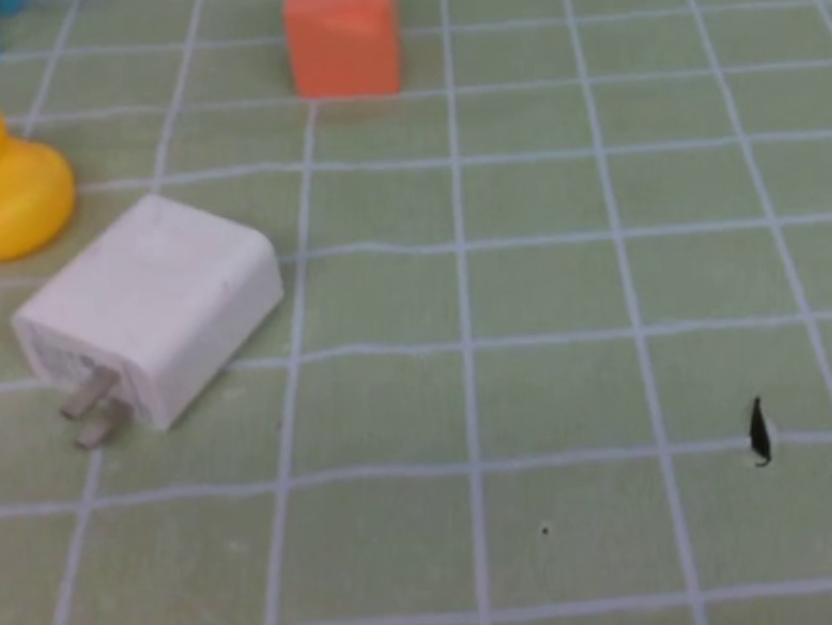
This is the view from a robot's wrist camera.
Planning a pinch grasp on the adapter near (x=146, y=312): how wide is it? In centimetres, please. Answer: Around 6.5 cm.
